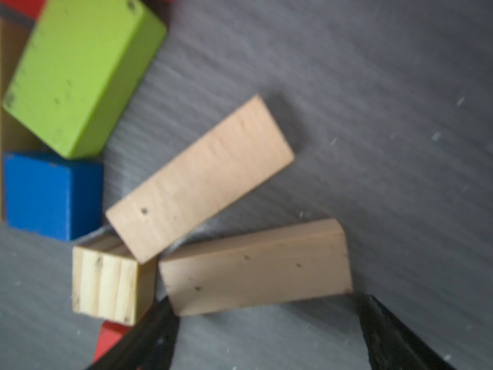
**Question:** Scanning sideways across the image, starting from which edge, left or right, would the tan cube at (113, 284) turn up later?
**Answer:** right

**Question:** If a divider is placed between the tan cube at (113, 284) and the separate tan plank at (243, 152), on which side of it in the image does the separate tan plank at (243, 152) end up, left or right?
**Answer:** right

